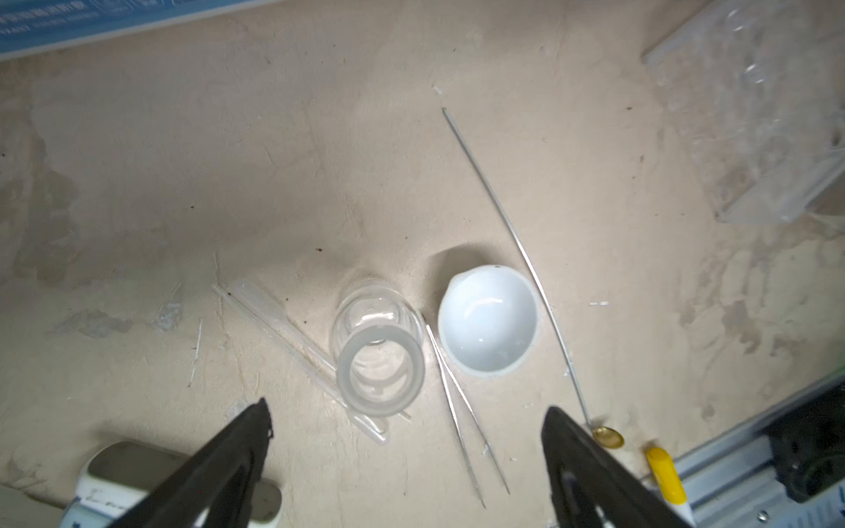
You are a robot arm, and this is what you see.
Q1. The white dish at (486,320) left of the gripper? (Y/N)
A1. N

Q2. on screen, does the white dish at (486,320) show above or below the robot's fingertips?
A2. The white dish at (486,320) appears above the robot's fingertips in the image.

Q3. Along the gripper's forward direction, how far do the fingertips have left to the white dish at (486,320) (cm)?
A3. Moving straight along its axis, the tool tip reaches the level of the white dish at (486,320) after 9.0 centimeters.

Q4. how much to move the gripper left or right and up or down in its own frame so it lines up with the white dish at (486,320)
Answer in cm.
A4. To line the gripper up with the white dish at (486,320) in its own frame, it should move 5.4 centimeters to the right and 3.2 centimeters down.

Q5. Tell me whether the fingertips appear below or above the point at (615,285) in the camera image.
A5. The fingertips appear below the point at (615,285) in the camera image.

